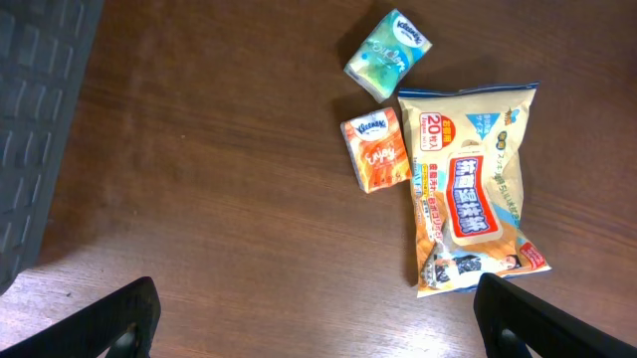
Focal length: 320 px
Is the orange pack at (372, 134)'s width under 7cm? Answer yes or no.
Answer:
Yes.
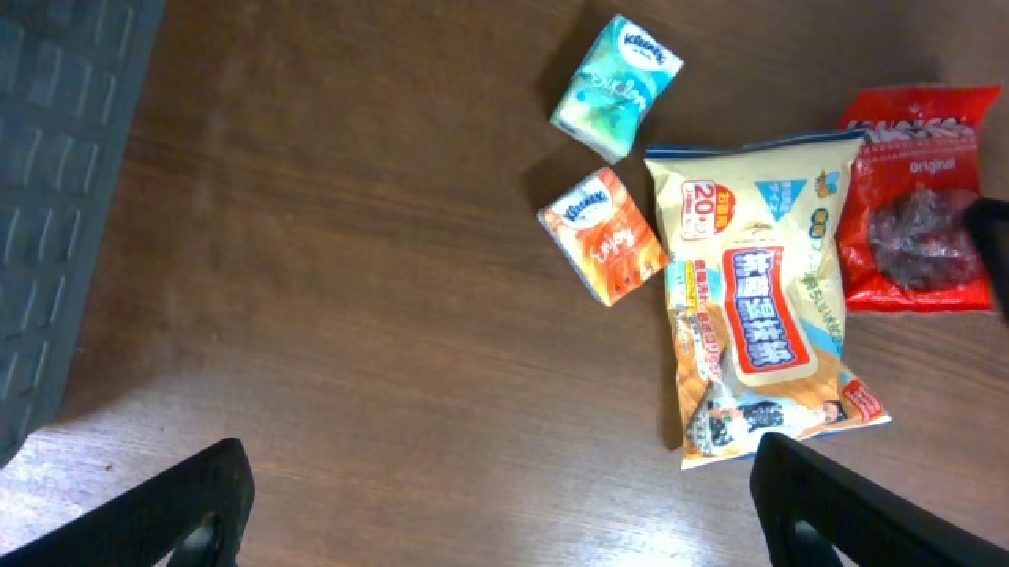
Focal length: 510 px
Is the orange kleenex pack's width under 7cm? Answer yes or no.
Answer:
Yes.
